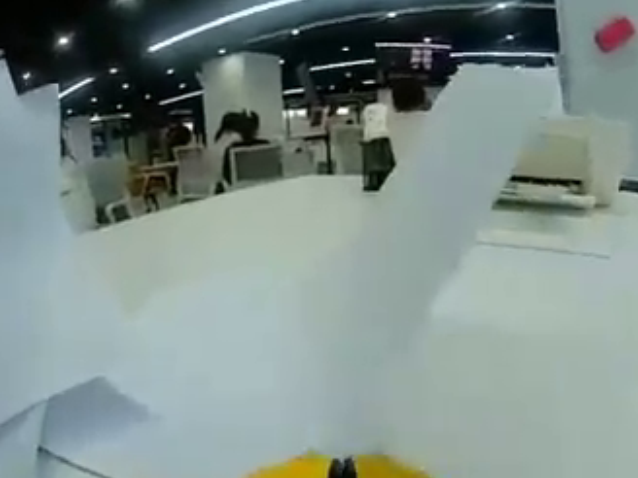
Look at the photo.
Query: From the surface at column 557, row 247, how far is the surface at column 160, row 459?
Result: roughly 38.2 cm
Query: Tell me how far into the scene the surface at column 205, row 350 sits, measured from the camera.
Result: roughly 22.0 cm
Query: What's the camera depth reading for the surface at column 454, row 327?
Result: roughly 22.5 cm
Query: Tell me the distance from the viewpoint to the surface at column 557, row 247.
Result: roughly 35.8 cm
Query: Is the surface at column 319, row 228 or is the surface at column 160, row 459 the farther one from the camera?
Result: the surface at column 319, row 228
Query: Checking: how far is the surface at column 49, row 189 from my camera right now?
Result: roughly 24.4 cm
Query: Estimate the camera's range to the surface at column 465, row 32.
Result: roughly 473.7 cm
